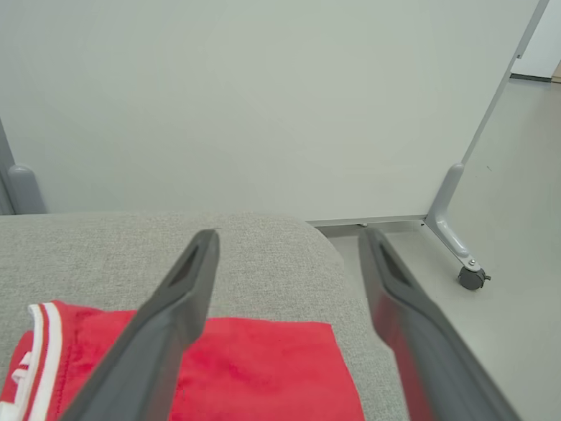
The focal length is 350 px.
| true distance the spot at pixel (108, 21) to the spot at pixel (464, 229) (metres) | 1.01 |
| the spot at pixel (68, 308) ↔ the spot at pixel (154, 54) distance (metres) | 0.43 |
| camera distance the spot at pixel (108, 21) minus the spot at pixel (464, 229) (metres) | -0.55 |
